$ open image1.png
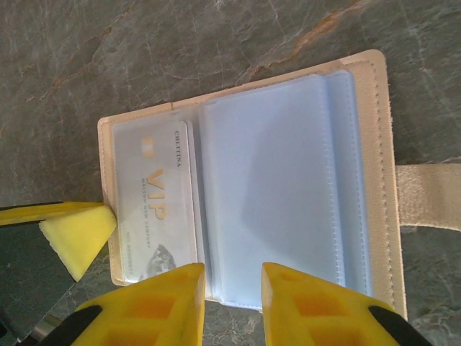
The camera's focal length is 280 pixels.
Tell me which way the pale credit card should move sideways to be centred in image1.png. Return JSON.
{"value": "right"}
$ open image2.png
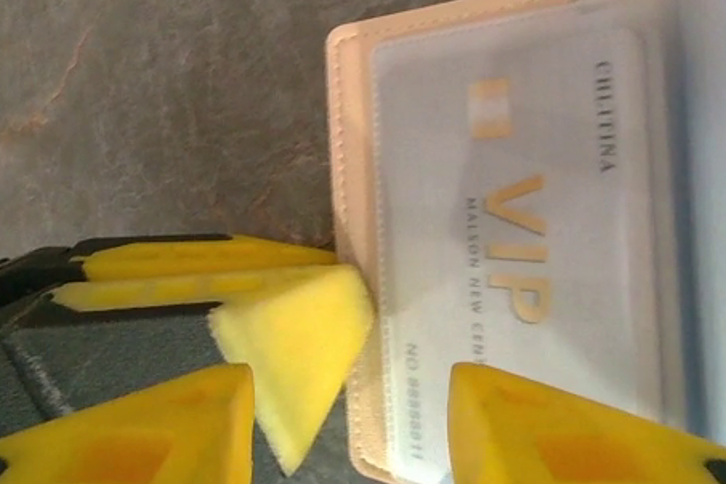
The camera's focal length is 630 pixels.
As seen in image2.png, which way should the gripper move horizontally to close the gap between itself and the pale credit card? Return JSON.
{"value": "right"}
